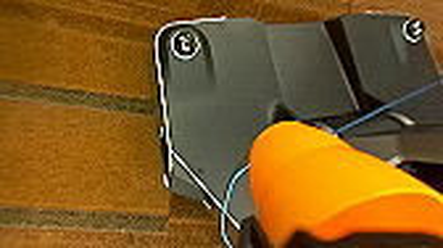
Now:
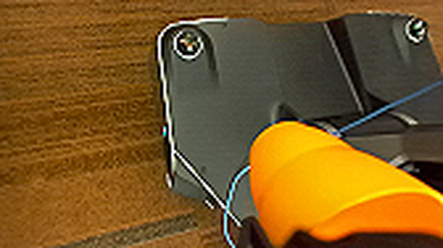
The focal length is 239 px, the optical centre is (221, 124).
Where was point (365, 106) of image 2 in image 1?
[362, 106]
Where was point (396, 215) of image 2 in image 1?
on the gripper
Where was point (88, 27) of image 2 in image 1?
out of view
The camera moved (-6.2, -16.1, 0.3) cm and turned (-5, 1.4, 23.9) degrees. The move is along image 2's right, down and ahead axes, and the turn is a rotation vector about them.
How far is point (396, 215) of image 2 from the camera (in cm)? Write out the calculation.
In image 1: it moves with the camera, so can't triangulate
Estimated depth: about 12.2 cm
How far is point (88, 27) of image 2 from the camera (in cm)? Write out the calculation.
In image 1: out of view, so can't triangulate
Estimated depth: about 65.8 cm
